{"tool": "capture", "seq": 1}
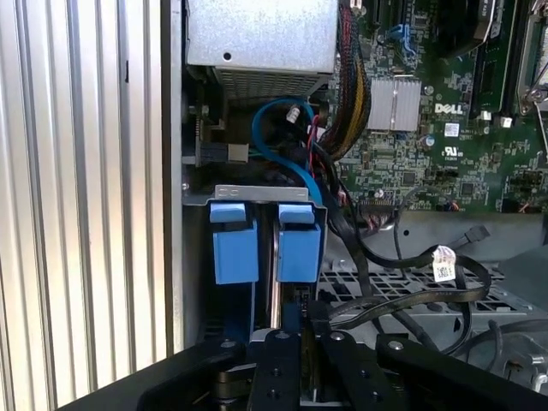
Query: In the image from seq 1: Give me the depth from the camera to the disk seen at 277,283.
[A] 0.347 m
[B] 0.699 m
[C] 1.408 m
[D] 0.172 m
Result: [D]
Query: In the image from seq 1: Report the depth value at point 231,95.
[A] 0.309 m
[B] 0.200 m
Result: [B]
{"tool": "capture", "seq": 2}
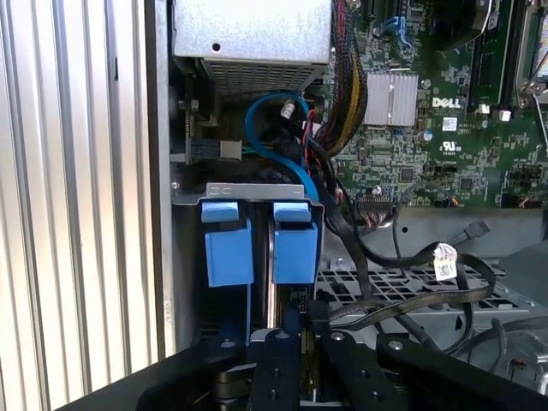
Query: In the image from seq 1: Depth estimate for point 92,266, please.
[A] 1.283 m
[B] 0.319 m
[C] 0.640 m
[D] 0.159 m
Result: [B]
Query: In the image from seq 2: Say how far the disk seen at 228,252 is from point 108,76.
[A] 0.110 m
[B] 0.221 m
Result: [B]
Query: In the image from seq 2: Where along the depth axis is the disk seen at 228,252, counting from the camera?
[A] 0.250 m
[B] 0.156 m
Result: [B]
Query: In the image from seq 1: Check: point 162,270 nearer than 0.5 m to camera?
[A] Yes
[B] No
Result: [A]
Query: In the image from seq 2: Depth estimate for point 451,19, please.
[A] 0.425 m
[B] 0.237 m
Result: [B]
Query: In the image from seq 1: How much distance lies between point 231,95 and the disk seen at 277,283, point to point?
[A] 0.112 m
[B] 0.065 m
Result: [A]
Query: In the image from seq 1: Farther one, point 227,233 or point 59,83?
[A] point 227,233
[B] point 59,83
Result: [B]
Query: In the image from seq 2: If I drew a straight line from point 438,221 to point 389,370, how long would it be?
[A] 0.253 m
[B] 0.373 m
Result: [A]
